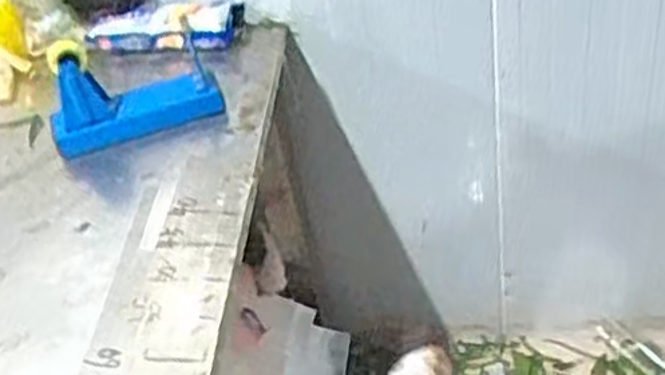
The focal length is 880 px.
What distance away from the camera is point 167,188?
102.5cm

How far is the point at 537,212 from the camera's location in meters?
1.54

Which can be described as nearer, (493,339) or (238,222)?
(238,222)

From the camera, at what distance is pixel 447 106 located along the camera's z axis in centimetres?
129.3

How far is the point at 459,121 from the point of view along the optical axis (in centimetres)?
132.4

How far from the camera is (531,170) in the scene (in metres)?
1.46

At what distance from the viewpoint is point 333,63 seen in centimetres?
126.2

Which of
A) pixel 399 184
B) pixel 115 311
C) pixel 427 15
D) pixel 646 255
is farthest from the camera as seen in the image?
pixel 646 255

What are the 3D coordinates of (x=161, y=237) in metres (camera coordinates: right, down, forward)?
(-0.182, 0.054, 0.973)

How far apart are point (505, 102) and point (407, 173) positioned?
223 mm

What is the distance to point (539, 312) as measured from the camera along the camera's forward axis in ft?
5.62

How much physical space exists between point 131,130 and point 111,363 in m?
0.31

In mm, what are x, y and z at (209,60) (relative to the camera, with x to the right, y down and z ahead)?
(-162, -168, 1198)

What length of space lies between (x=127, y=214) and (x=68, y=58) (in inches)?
7.66

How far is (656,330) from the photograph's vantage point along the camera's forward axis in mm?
1695

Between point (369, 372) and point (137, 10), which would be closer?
point (137, 10)

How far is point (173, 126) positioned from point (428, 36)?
0.36 metres

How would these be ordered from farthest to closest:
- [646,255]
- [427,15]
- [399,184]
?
[646,255] > [399,184] > [427,15]

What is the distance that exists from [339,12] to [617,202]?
2.131ft

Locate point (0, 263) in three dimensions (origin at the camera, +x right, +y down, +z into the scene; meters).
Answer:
(-0.352, 0.081, 0.986)

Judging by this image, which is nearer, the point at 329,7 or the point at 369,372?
the point at 329,7

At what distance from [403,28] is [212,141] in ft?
1.01

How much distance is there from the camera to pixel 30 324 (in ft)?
2.97
